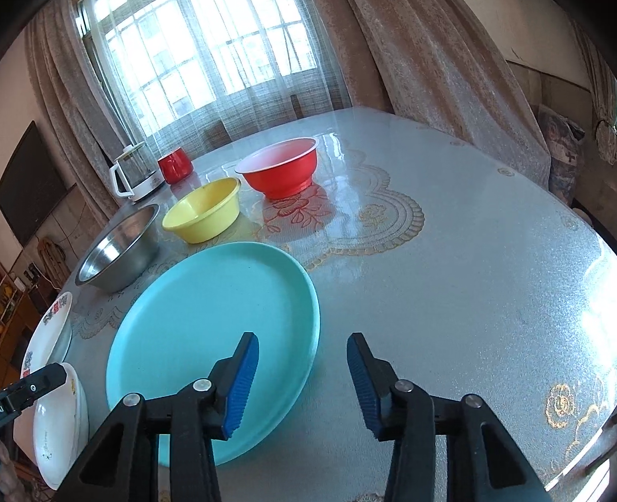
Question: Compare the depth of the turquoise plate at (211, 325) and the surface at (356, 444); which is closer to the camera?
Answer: The surface at (356, 444).

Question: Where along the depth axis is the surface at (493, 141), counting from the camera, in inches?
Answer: 29.5 in.

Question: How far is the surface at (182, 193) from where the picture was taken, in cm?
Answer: 50.1 cm.

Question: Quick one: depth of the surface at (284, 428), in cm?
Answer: 10.9 cm.

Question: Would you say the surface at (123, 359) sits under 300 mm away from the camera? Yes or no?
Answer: Yes.

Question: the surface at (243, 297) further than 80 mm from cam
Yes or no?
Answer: Yes.

